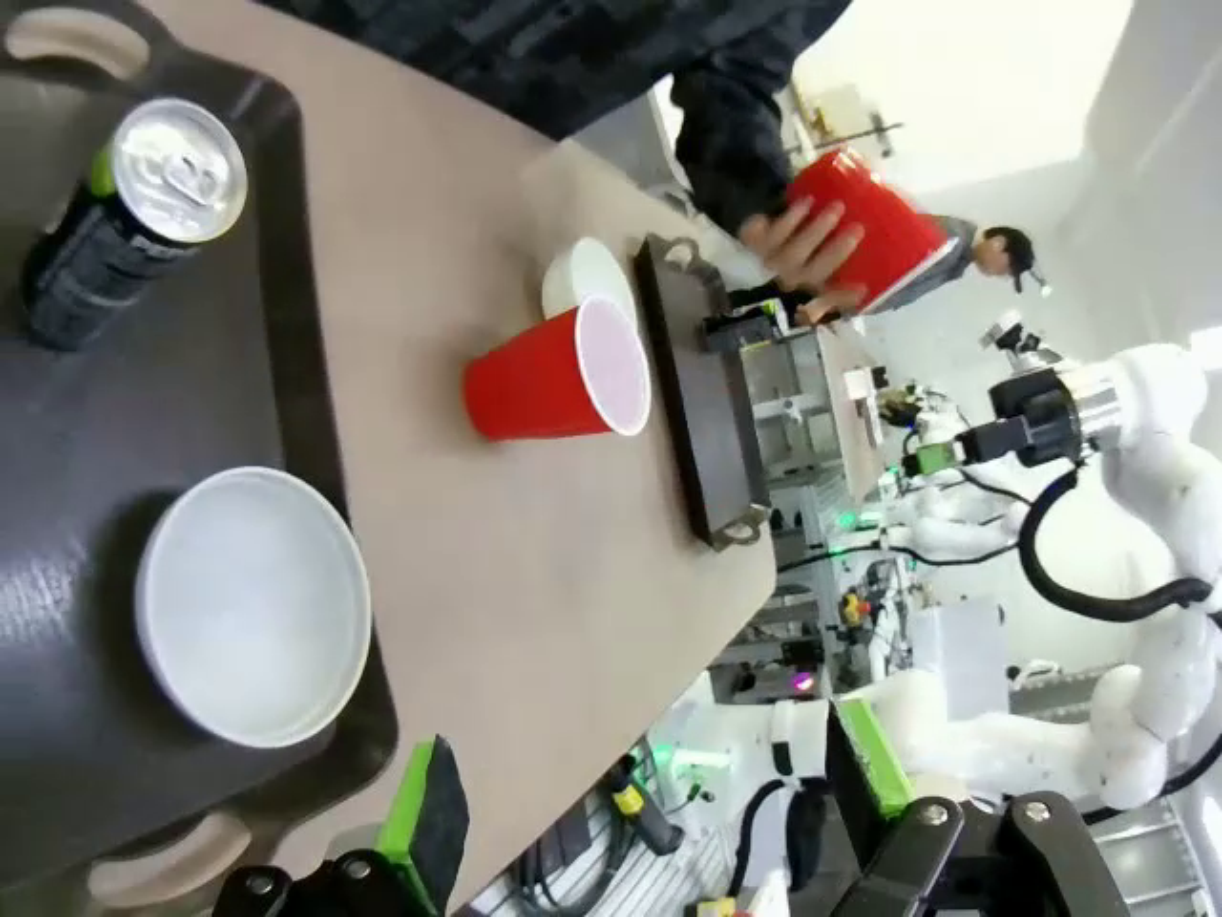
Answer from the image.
How long would the red cup at pixel (x=569, y=377) be if I held it up to a ruler?
1: 5 in 2: 7 in
1: 5 in

Does the red cup at pixel (x=569, y=377) fit in 7 in of space side to side?
1: Yes 2: No
1: Yes

Could you figure out which of the tray at pixel (x=205, y=383) and the red cup at pixel (x=569, y=377) is farther away?
1: the red cup 2: the tray
1: the red cup

Camera-to-can at pixel (x=163, y=191) range?
1: 2 in 2: 4 in 3: 1 in 4: 7 in
4: 7 in

